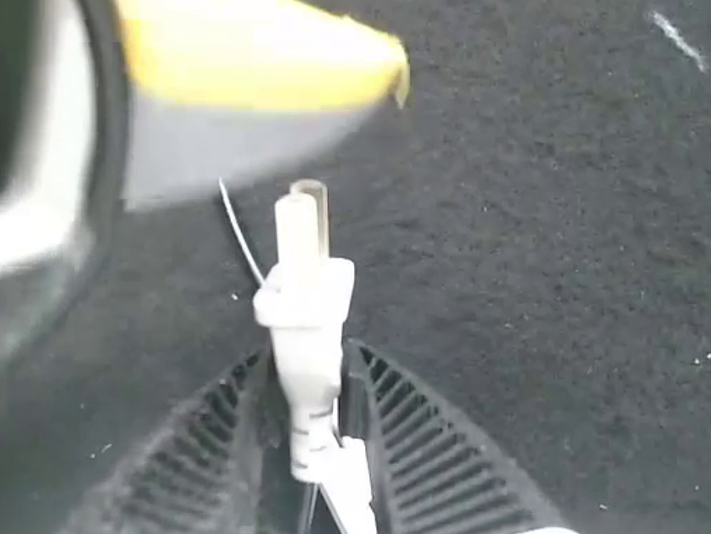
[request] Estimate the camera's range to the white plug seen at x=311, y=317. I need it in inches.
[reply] 5 in
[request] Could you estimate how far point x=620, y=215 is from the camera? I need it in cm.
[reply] 23 cm
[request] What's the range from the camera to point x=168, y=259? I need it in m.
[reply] 0.20 m
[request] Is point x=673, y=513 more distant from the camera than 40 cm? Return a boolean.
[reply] False
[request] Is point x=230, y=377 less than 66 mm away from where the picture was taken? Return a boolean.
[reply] False
